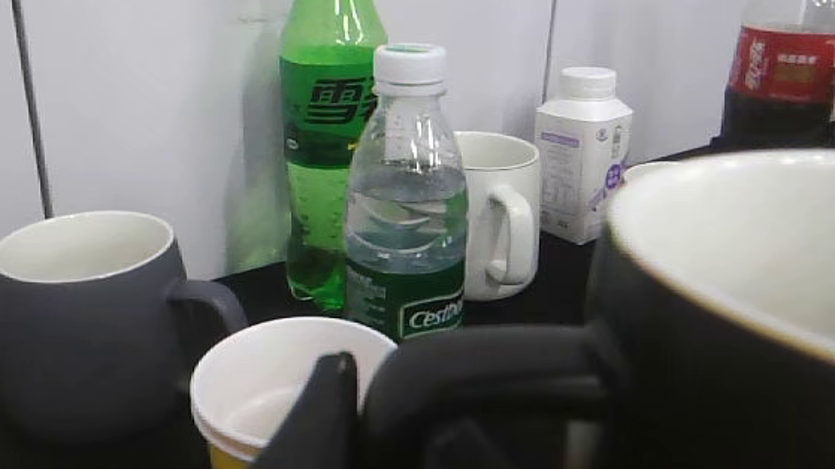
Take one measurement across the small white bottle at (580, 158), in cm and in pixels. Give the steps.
Physical size ≈ 12.6 cm
Opposite edges: (574, 242), (588, 68)
Size in pixels = √((588 - 574)² + (242 - 68)²) = 175 px
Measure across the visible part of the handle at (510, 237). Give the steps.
Physical size ≈ 5.4 cm
Opposite edges: (509, 284), (513, 189)
Size in pixels = √((513 - 509)² + (284 - 189)²) = 95 px
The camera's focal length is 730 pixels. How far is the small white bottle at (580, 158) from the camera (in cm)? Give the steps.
Depth = focal length × physical size / size in pixels = 730 × 12.6 / 175 = 52.6 cm
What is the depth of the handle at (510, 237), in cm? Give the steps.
Depth = focal length × physical size / size in pixels = 730 × 5.4 / 95 = 41.5 cm
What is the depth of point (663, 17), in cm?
67.4
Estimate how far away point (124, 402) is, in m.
0.315
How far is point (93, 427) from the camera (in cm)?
31.4
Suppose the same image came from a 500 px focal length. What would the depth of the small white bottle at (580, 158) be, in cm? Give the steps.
Depth = focal length × physical size / size in pixels = 500 × 12.6 / 175 = 36.0 cm
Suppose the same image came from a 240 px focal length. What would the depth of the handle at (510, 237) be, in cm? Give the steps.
Depth = focal length × physical size / size in pixels = 240 × 5.4 / 95 = 13.6 cm
